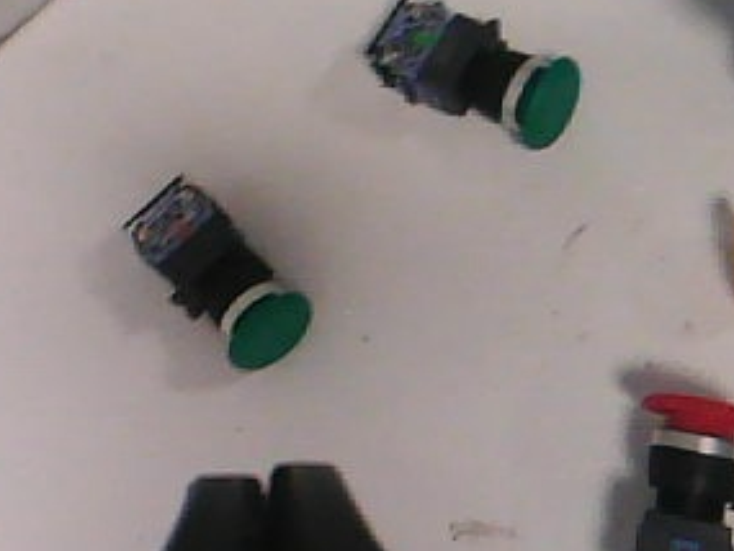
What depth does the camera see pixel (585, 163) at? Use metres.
0.50 metres
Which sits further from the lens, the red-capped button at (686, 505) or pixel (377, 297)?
pixel (377, 297)
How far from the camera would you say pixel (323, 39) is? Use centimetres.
54 centimetres
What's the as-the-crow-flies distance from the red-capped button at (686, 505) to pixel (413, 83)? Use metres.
0.19 metres
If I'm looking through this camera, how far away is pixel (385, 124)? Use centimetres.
53 centimetres
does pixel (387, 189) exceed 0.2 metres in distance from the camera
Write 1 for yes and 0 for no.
1
